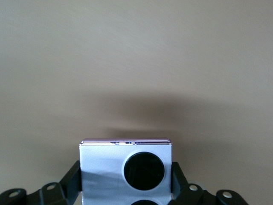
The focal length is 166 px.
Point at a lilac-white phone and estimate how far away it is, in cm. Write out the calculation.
Pixel: (126, 166)
Opposite edges: (81, 171), (170, 171)
Apparent size = 170 - 81 = 89 px
Physical size ≈ 7.2 cm
Depth = focal length × physical size / apparent size = 166 × 7.2 / 89 = 13.4 cm
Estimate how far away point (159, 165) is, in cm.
12.8
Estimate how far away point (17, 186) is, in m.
0.23
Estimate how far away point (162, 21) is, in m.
0.18
